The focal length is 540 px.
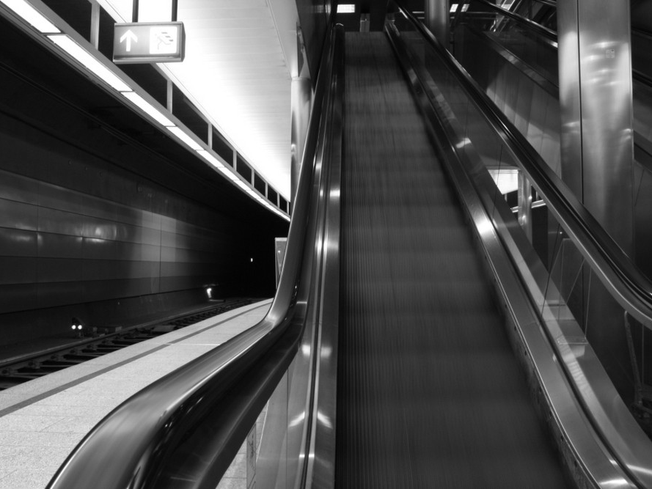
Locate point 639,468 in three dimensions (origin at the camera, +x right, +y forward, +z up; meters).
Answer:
(1.28, 2.23, -0.92)

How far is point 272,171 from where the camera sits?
21.0 metres

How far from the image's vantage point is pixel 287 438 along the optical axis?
184 centimetres

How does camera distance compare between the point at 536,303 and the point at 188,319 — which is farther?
the point at 188,319

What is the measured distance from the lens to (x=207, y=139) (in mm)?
13751

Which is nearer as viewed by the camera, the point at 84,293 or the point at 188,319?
the point at 84,293

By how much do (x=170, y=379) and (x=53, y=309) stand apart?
32.1 feet

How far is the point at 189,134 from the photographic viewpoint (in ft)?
32.1

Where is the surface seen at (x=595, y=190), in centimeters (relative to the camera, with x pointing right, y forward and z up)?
(204, 411, 40)

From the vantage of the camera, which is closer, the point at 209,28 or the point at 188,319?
the point at 209,28

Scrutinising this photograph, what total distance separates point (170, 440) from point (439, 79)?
690 cm

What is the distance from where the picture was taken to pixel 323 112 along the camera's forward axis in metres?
5.79

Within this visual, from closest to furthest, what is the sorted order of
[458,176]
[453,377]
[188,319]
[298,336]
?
[298,336], [453,377], [458,176], [188,319]

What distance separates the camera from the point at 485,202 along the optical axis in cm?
443

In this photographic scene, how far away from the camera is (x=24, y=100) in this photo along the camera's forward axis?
27.5 feet

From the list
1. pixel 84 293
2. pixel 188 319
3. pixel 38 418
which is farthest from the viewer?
pixel 188 319

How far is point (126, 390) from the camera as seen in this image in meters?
4.74

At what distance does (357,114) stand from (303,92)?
299 cm

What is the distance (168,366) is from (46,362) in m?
3.04

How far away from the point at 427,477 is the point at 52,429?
2746 mm

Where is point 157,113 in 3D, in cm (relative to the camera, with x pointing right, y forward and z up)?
(-262, 833, 204)

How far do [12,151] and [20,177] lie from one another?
427 mm

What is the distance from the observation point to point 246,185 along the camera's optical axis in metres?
16.1
